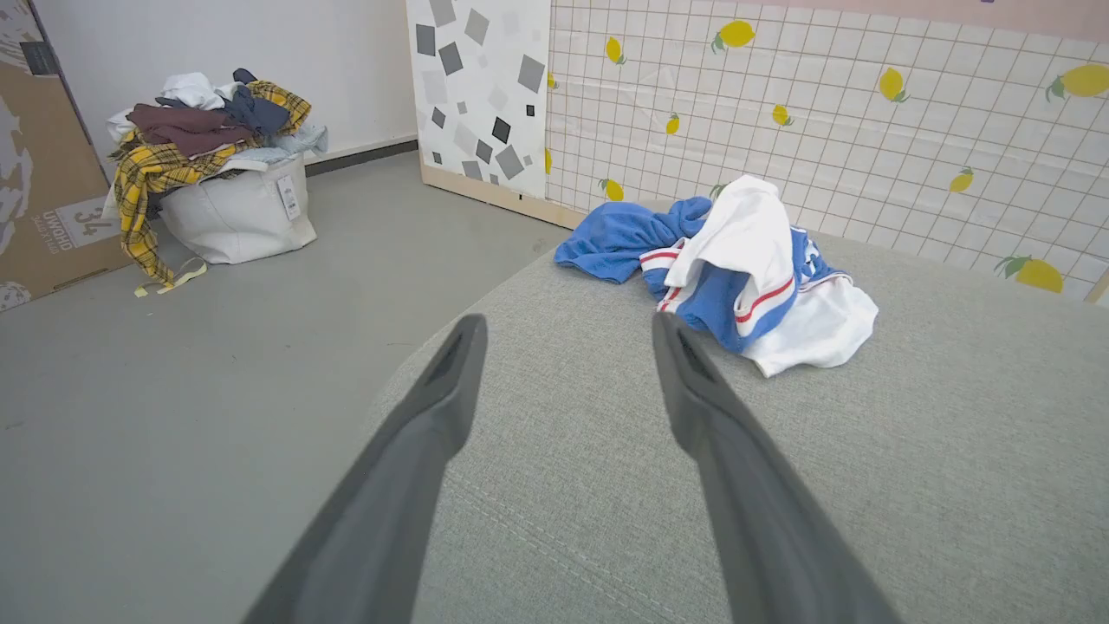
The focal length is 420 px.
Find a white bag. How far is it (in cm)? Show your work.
Location: (225, 215)
Edges: (175, 235), (306, 199)
Span in the image = √((306 − 175)² + (235 − 199)²) = 136 px
Physical span ≈ 33.1 cm
Depth = focal length × physical span ÷ span in the image = 420 × 33.1 ÷ 136 = 102.2 cm
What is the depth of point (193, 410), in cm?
70.5
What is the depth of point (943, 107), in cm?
74.9
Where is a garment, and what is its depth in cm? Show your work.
Location: (194, 128)
Edges: (186, 156), (191, 108)
Span in the image = √((191 − 186)² + (156 − 108)²) = 48 px
Physical span ≈ 10.2 cm
Depth = focal length × physical span ÷ span in the image = 420 × 10.2 ÷ 48 = 89.2 cm
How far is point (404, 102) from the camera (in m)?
1.822
